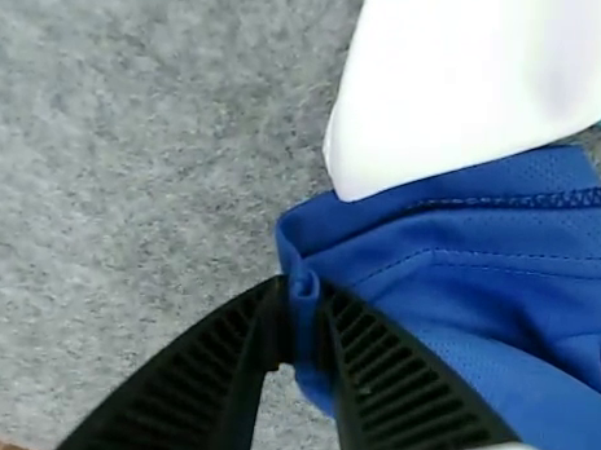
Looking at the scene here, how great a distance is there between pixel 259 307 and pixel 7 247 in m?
0.085

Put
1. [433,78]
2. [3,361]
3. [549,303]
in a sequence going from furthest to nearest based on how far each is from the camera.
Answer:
[3,361], [549,303], [433,78]

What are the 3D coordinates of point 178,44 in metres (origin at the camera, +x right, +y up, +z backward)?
(-0.026, 0.039, -0.126)

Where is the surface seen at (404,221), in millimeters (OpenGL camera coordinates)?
(24, 1, -137)

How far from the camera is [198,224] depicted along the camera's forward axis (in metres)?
0.160

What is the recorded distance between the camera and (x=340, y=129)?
0.367 feet

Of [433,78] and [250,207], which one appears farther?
[250,207]

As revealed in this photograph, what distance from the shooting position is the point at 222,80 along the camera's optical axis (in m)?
0.131

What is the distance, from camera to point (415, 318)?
0.474ft

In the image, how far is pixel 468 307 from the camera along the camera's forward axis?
0.477ft

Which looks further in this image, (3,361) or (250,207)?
(3,361)

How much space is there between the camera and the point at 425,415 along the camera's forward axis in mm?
88

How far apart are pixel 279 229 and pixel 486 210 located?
0.164 ft

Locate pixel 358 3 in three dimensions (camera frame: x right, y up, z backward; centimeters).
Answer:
(1.2, 4.6, -12.0)

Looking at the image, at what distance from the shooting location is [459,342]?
0.473 ft

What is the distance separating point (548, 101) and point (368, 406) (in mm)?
62

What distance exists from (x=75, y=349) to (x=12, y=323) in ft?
0.068

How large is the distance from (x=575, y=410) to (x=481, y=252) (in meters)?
0.049

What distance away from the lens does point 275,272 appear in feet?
0.567

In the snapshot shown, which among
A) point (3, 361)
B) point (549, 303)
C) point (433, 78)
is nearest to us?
point (433, 78)

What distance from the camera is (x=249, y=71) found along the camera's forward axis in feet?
0.427

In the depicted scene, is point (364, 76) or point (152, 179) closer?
point (364, 76)

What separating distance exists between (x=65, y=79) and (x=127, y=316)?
0.080 meters
